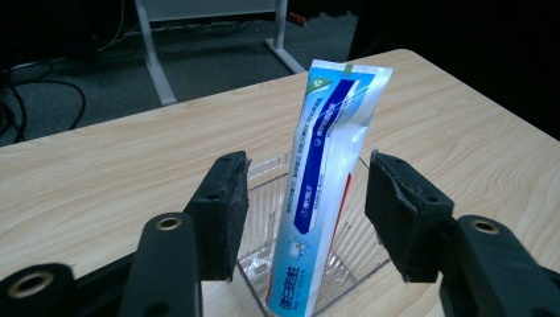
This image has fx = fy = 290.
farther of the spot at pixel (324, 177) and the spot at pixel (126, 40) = spot at pixel (126, 40)
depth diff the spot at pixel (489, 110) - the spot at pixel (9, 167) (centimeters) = 16.8
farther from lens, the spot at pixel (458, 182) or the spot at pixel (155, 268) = spot at pixel (458, 182)
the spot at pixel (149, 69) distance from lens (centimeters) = 149.0
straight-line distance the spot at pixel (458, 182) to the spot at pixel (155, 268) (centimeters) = 38.5
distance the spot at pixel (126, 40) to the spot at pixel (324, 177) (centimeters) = 193.2
